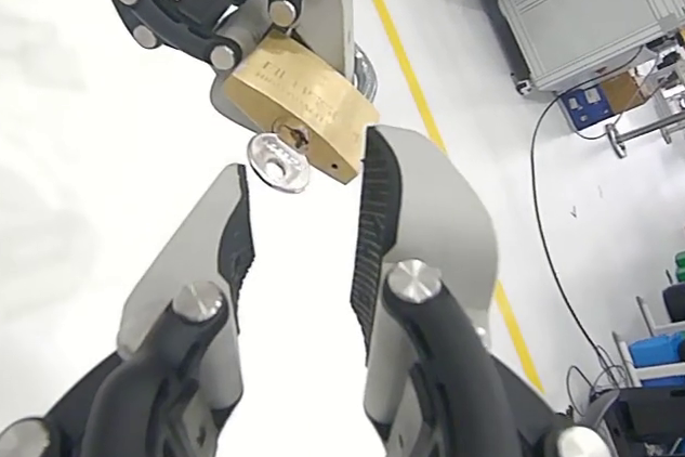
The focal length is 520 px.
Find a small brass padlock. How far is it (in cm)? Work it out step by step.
Location: (280, 87)
Edge pixels: (282, 138), (335, 71)
Size in the image = sqrt((335 - 282)^2 + (138 - 71)^2) = 85 px
Real size: about 2.6 cm
Distance from the camera = focal length * real size / size in the image = 520 * 2.6 / 85 = 15.9 cm
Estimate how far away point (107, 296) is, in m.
0.319
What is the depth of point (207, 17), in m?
0.160
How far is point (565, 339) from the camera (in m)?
2.310
